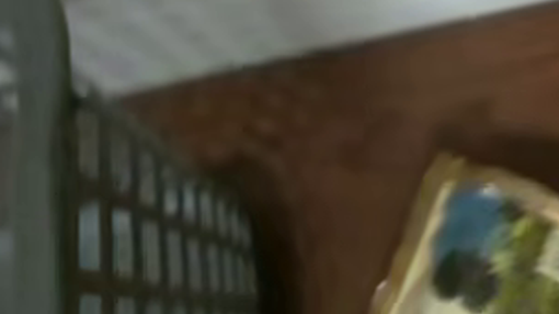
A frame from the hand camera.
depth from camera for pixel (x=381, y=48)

46.3 centimetres

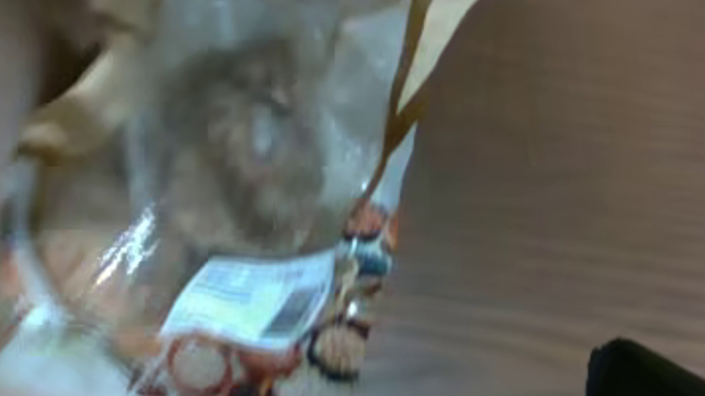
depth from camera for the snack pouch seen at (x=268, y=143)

17.0 centimetres

